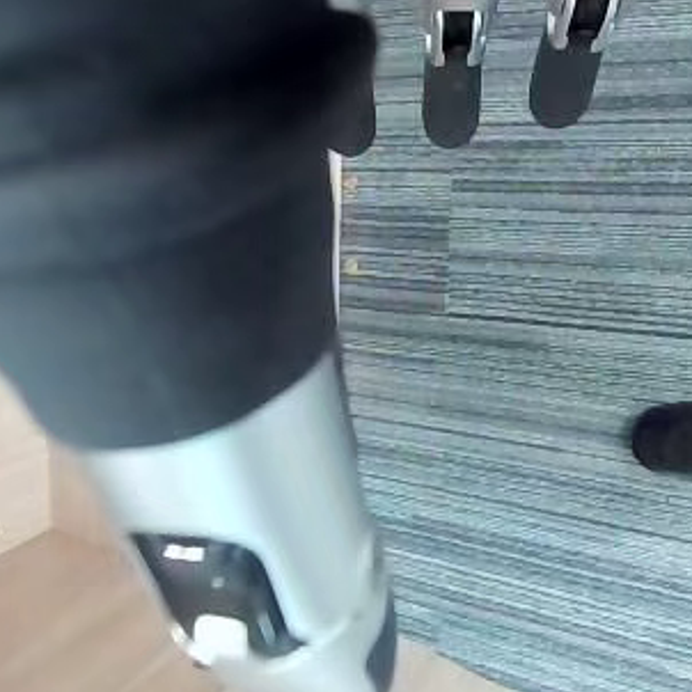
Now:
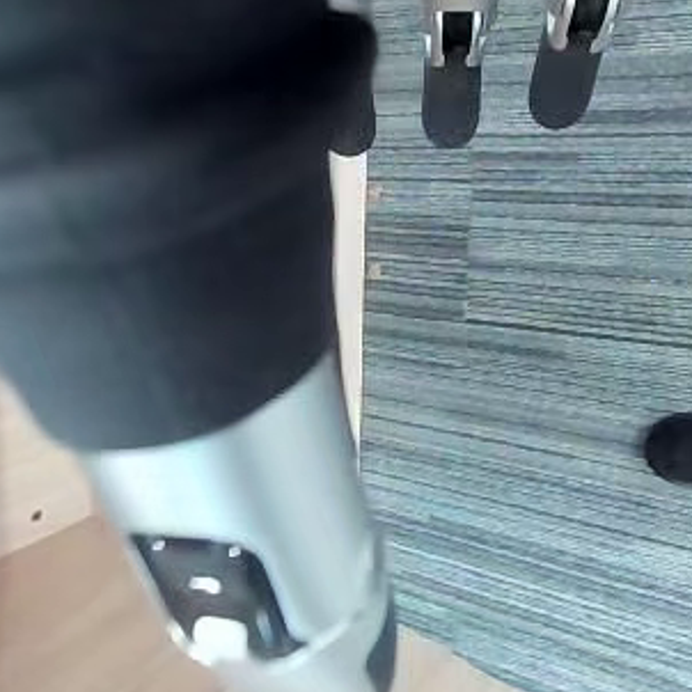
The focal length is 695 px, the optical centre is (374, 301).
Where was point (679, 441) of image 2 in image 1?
[666, 430]
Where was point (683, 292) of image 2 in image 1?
[669, 280]
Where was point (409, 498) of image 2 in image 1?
[391, 497]
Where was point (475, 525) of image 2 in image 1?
[458, 523]
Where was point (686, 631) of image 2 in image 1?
[674, 621]
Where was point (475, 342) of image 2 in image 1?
[457, 336]
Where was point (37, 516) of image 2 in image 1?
out of view
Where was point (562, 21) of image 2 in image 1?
on the gripper
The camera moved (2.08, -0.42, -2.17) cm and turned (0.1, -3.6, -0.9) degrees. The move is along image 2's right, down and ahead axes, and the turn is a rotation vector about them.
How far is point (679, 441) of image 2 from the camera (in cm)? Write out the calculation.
Match in image 1: (666, 430)
Lens distortion: small
With the camera's turn undone = (666, 430) rotated by (-0.1, 3.6, 0.9) degrees = (717, 440)
Disparity in x = 717 - 679 = 38 px
Pixels from centre = 717 - 374 = 343 px
Depth = (focal length * move right - pixels from centre * move ahead) / disparity = (695 * 2.08 - 343 * (-2.17)) / 38 = (1445.6 - (-744.31)) / 38 = 2189.91 / 38 = 57.6 cm
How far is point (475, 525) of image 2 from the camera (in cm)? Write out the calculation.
Match in image 1: (458, 523)
Lens distortion: small
With the camera's turn undone = (458, 523) rotated by (-0.1, 3.6, 0.9) degrees = (499, 528)
Disparity in x = 499 - 475 = 24 px
Pixels from centre = 499 - 374 = 125 px
Depth = (focal length * move right - pixels from centre * move ahead) / disparity = (695 * 2.08 - 125 * (-2.17)) / 24 = (1445.6 - (-271.25)) / 24 = 1716.85 / 24 = 71.5 cm
